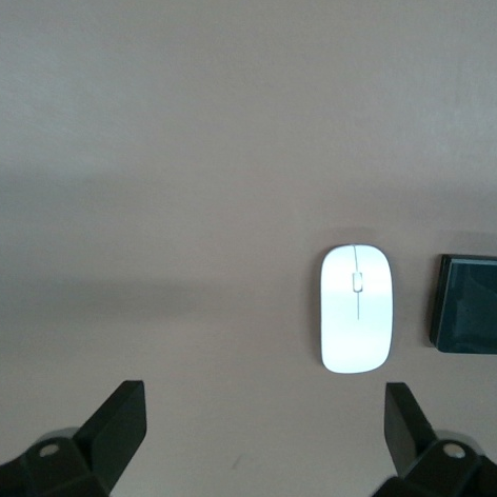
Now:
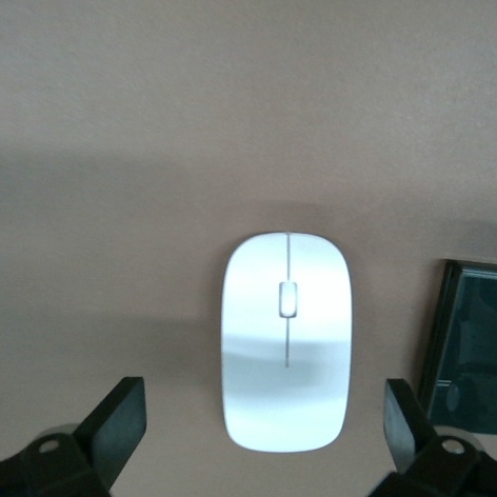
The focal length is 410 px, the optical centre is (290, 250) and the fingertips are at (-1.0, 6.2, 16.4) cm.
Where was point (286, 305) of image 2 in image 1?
[357, 285]
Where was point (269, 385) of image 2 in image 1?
[348, 329]
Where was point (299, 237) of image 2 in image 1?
[360, 246]
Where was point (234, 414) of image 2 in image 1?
[328, 347]
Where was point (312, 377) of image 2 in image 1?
[372, 324]
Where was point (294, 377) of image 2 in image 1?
[362, 324]
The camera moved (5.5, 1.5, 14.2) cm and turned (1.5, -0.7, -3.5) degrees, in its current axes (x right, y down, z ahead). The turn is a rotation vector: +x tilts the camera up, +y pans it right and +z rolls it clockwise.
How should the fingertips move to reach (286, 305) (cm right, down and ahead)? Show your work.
In image 1: (357, 285)
Lens distortion: small
With the camera's turn undone = (357, 285) rotated by (-1.5, 0.7, 3.5) degrees = (360, 300)
Disparity in x = 360 − 286 = 74 px
Pixels from centre = 360 − 290 = 70 px
Depth = (focal length × move right − pixels from centre × move ahead) ÷ disparity = (410 × 5.5 − 70 × 14.2) ÷ 74 = (2255 − 994) ÷ 74 = 1261 ÷ 74 = 17.0 cm
Right of the camera = (x − centre x) × depth ÷ focal length = (286 − 290) × 17.0 ÷ 410 = -0.2 cm
Down from the camera = (y − centre y) × depth ÷ focal length = (305 − 250) × 17.0 ÷ 410 = 2.3 cm
Offset = (right, down, depth) − fingertips = (-0.2, 2.3, 17.0) − (-1.0, 6.2, 16.4) = (0.8, -3.9, 0.6) cm
Between the fingers? no
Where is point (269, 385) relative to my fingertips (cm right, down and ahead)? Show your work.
In image 1: (348, 329)
Lens distortion: small
With the camera's turn undone = (348, 329) rotated by (-1.5, 0.7, 3.5) degrees = (348, 344)
Disparity in x = 348 − 269 = 79 px
Pixels from centre = 348 − 290 = 58 px
Depth = (focal length × move right − pixels from centre × move ahead) ÷ disparity = (410 × 5.5 − 58 × 14.2) ÷ 79 = (2255 − 823.6) ÷ 79 = 1431.4 ÷ 79 = 18.1 cm
Right of the camera = (x − centre x) × depth ÷ focal length = (269 − 290) × 18.1 ÷ 410 = -0.9 cm
Down from the camera = (y − centre y) × depth ÷ focal length = (385 − 250) × 18.1 ÷ 410 = 6.0 cm
Offset = (right, down, depth) − fingertips = (-0.9, 6.0, 18.1) − (-1.0, 6.2, 16.4) = (0.1, -0.2, 1.7) cm
Between the fingers? no
